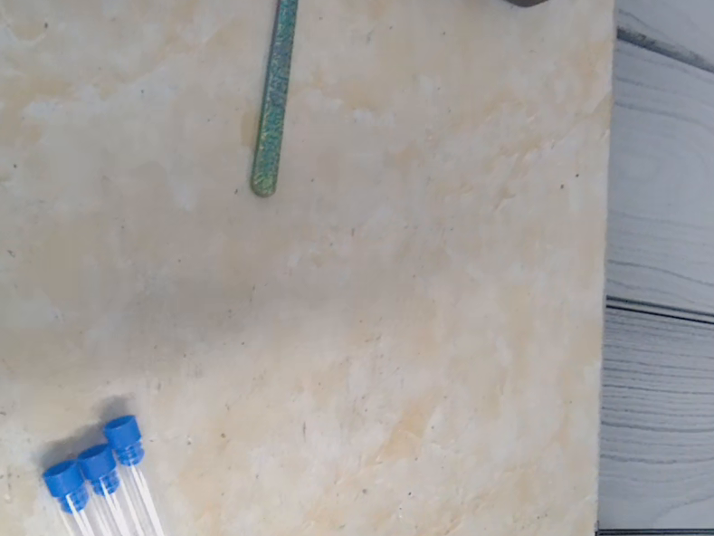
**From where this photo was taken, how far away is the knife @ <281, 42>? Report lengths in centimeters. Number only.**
35

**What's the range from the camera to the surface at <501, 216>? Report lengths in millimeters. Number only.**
484

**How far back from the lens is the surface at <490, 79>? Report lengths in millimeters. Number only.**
472

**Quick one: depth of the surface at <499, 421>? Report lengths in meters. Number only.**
0.48

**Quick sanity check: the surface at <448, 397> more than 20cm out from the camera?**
yes

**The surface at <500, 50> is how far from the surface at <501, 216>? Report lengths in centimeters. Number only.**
11

